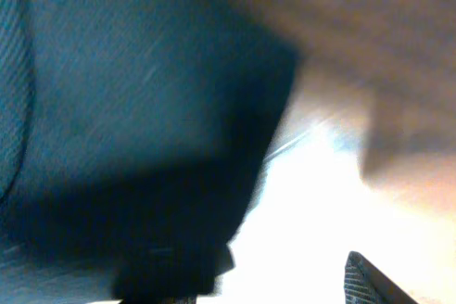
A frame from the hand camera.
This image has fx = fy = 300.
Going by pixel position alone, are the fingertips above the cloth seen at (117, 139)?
no
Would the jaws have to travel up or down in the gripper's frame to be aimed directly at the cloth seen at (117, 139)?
up
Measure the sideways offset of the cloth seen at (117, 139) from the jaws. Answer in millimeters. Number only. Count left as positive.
62
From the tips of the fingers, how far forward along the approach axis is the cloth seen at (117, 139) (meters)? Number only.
0.041
